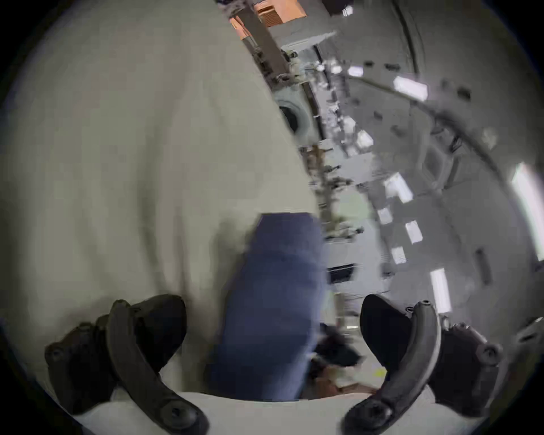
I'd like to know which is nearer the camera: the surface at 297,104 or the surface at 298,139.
the surface at 297,104

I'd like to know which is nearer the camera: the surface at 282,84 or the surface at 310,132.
the surface at 282,84

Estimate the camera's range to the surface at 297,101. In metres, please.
1.09 meters

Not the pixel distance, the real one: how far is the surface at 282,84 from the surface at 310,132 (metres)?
0.50 meters

